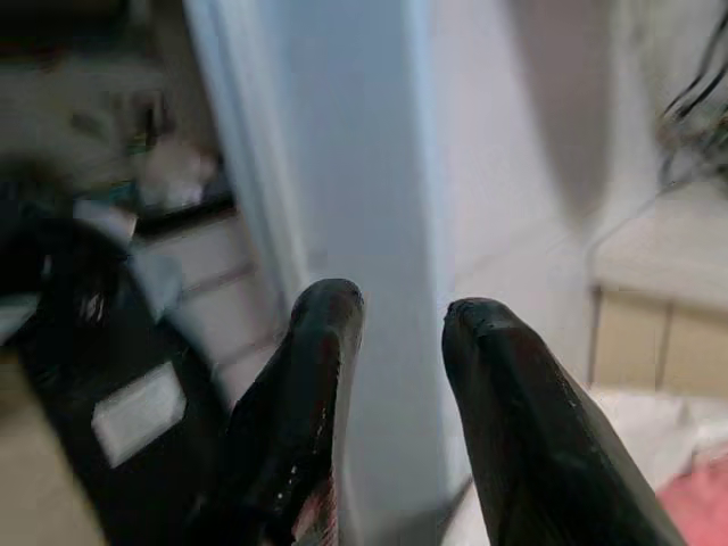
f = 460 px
What's the depth to the surface at (455, 350) (centimeters)? Number only. Answer: 9.1
what depth is the surface at (295, 118) at
(Unit: centimeters) Number only. Answer: 27.8
What is the Euclidean distance between the surface at (287, 157) and the surface at (295, 118) (centimeters)? Number only. Answer: 2.7
Is the surface at (112, 373) out past 54 centimeters from the camera? Answer: Nope
